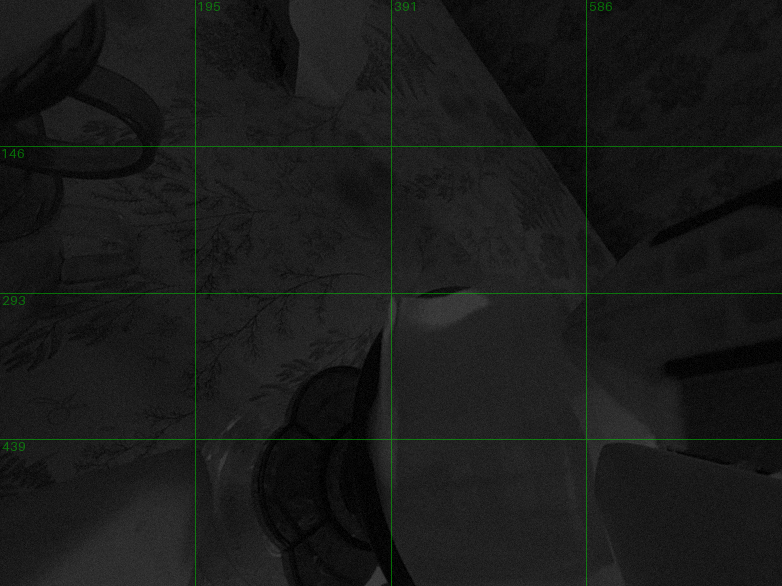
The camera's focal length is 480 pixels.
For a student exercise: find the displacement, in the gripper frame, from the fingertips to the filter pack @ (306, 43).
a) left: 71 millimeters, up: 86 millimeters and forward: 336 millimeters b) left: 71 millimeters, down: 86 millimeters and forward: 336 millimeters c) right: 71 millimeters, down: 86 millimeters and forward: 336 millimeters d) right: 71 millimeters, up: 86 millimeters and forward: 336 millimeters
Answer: a
